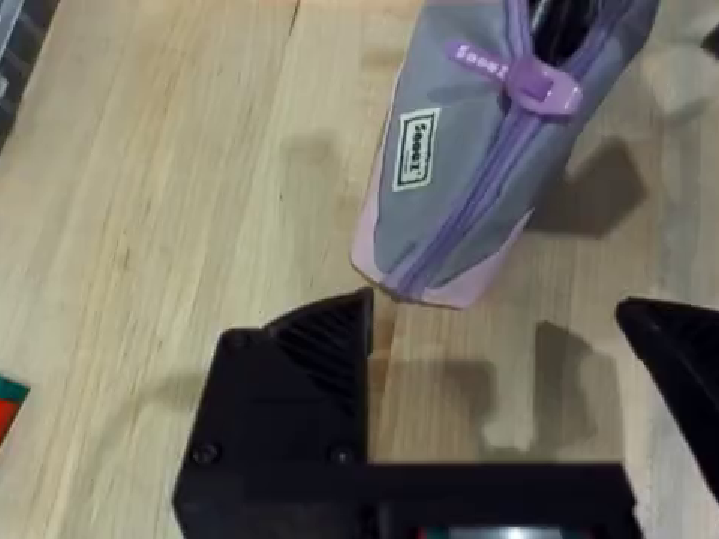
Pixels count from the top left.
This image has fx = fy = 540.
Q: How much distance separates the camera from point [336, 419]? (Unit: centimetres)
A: Around 10.9 centimetres.
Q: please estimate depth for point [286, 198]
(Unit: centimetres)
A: Around 30.3 centimetres.
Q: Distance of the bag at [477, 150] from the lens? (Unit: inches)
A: Around 8.7 inches.
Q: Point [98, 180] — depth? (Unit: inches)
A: Around 12.0 inches.
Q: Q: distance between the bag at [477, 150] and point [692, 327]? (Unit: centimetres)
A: Around 10.7 centimetres.
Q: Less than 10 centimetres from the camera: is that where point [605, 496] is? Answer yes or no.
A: Yes.
